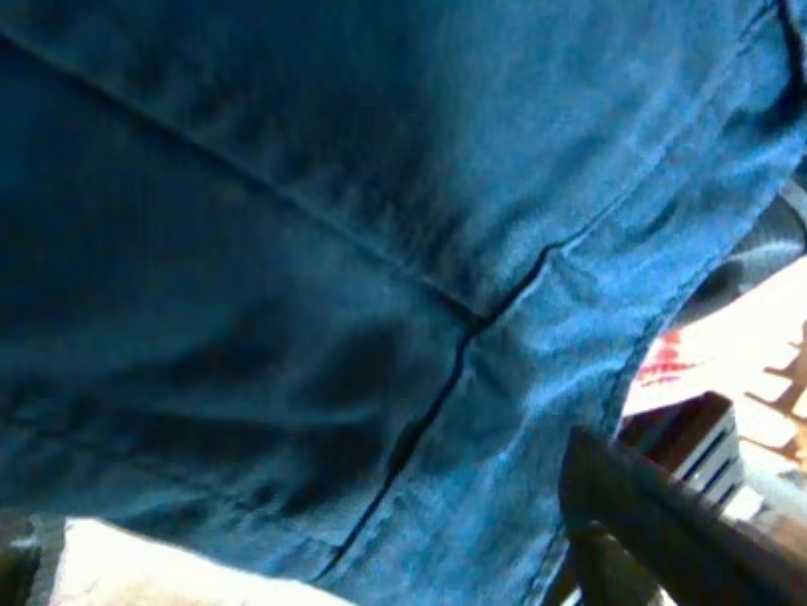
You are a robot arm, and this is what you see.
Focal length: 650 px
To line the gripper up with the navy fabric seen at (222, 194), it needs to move 9 mm to the left.
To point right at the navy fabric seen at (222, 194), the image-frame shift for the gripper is up.
